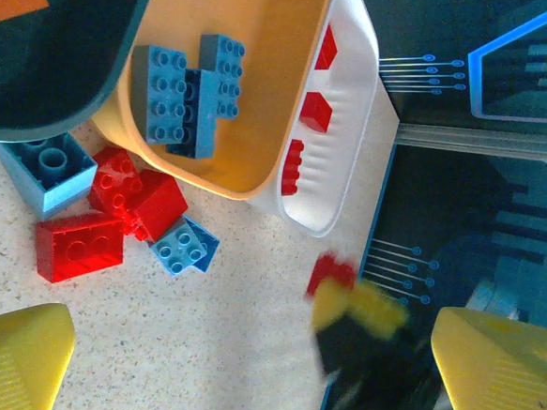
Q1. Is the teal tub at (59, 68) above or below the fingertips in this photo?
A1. In the photo, the teal tub at (59, 68) is above the fingertips.

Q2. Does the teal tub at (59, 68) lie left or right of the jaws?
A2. left

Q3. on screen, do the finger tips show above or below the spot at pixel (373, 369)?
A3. In the photo, the finger tips are above the spot at pixel (373, 369).

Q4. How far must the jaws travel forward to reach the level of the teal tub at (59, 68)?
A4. 4.8 in or so.

